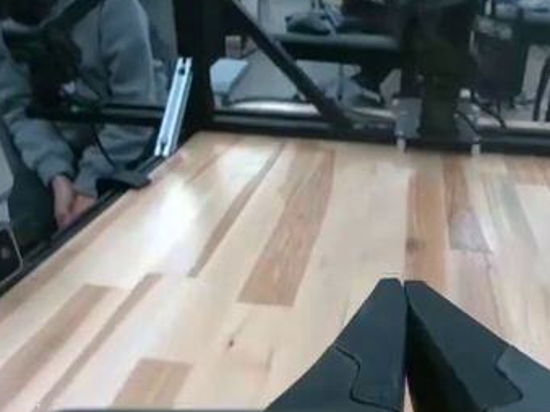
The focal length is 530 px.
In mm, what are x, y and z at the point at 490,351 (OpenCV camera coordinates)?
(30, 20, 69)

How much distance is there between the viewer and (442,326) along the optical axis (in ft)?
0.26

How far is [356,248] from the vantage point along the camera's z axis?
19.42 inches

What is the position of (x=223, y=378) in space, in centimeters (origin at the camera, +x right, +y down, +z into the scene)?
(-3.2, 11.3, 35.0)

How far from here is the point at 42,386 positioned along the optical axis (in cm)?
35.3

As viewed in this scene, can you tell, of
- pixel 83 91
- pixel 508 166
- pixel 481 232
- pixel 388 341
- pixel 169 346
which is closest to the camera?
pixel 388 341

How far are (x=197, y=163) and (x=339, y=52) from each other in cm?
63.7

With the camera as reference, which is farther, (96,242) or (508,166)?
(508,166)

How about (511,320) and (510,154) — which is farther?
(510,154)

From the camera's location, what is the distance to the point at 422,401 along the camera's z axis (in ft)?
0.27

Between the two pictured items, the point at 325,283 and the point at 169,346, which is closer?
the point at 169,346

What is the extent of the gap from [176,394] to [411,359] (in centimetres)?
28.4

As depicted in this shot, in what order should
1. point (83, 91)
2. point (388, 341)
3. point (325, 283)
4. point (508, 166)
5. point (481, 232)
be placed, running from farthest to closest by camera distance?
1. point (83, 91)
2. point (508, 166)
3. point (481, 232)
4. point (325, 283)
5. point (388, 341)

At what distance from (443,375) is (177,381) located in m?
0.31

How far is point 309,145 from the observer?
0.75 m

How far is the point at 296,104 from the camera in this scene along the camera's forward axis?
0.88 metres

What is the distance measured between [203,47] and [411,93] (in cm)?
29.8

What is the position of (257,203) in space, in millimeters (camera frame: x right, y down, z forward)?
(-17, -3, 585)

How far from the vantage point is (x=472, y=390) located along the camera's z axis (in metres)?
0.06

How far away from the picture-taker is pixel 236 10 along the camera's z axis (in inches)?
29.50

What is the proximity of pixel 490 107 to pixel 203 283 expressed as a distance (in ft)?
1.67

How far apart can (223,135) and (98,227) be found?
0.950 ft

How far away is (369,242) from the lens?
0.50 meters
